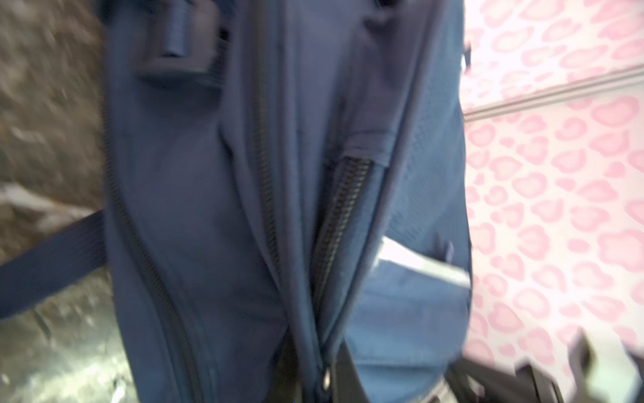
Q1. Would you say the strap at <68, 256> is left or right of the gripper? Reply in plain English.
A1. My answer: left.

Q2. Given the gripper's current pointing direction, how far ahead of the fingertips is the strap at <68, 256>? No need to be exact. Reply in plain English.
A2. Still 3 cm.

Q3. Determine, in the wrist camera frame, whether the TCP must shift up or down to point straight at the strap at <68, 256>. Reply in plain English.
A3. Needs to go up.

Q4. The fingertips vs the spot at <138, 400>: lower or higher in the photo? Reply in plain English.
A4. The fingertips are higher in the photo.

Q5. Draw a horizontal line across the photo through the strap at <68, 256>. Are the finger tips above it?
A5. No.

